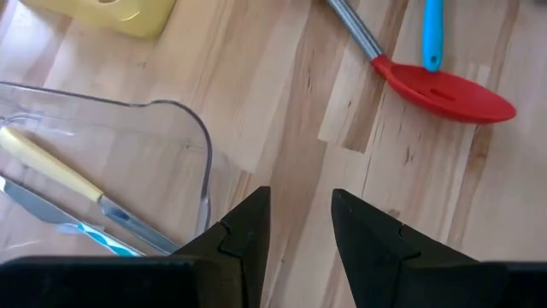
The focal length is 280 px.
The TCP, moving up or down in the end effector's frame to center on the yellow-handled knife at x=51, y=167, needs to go 3.6 centimetres down.
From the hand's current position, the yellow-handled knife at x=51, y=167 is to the left.
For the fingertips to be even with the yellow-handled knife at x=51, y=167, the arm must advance 12.7 centimetres.
